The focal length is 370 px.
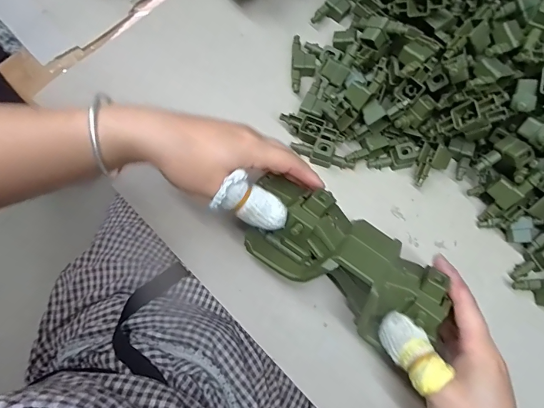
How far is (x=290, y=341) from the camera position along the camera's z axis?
1.105 ft

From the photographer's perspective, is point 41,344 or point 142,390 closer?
point 142,390

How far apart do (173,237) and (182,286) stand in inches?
8.36

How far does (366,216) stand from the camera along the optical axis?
0.361 meters

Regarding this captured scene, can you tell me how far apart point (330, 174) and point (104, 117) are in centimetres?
21.0

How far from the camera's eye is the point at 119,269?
55.1 centimetres

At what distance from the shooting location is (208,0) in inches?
17.43

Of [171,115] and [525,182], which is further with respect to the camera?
[525,182]

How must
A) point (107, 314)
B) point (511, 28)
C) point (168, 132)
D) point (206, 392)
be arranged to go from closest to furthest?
point (168, 132)
point (511, 28)
point (206, 392)
point (107, 314)

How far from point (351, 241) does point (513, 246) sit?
0.184 metres

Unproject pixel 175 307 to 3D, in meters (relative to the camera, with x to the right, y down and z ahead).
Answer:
(-0.130, 0.141, 0.510)

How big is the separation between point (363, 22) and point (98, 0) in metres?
0.320

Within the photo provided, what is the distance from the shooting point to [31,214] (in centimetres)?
120.9

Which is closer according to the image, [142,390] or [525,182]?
[525,182]

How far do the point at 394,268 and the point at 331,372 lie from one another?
11.5 cm

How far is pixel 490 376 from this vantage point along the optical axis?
0.235 m

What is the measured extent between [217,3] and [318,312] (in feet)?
1.210

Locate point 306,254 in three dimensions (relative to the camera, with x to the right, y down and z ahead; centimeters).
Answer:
(2.8, 4.2, 30.1)

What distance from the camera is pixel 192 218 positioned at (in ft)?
1.182

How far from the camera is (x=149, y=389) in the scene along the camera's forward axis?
1.184 ft

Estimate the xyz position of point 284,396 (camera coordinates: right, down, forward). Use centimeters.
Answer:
(1.8, 25.7, 49.1)

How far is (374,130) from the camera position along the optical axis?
365 millimetres

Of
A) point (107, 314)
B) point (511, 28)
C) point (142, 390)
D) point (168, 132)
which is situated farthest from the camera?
point (107, 314)
